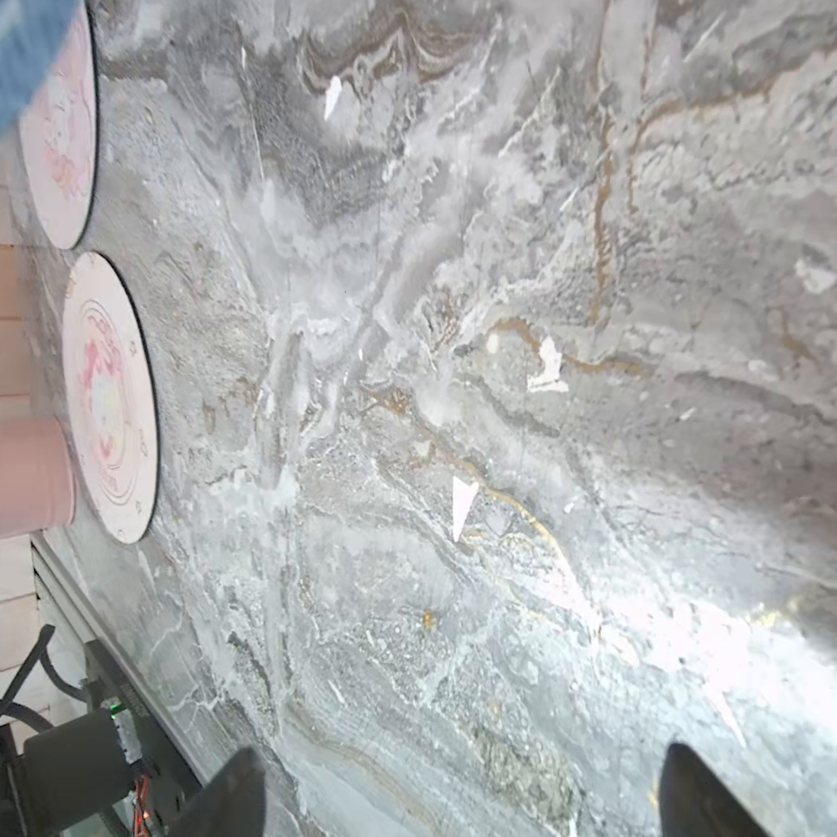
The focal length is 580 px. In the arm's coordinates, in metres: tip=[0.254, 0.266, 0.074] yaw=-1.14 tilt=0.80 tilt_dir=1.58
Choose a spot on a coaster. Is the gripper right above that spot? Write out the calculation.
Coaster: at (105, 361)
Going straight down, the gripper lands at: (653, 643)
Gap right in the picture: about -0.387 m
Gap up in the picture: about 0.054 m
Picture right, in the arm's axes = (cos(yaw), sin(yaw)) = (cos(-1.14), sin(-1.14)) = (0.418, -0.909)
Picture up, in the arm's axes = (-sin(yaw), cos(yaw)) = (0.909, 0.418)
Move = gap right * picture right + gap up * picture up = -0.387 * (0.418, -0.909) + 0.054 * (0.909, 0.418) = (-0.113, 0.374) m
New position = tip + move = (0.254, 0.266) + (-0.113, 0.374) = (0.141, 0.640) m
Length of the move = sqrt((-0.113)^2 + 0.374^2) = 0.391 m
Lined up (within 0.02 m)? 0.391 >= 0.02, so no
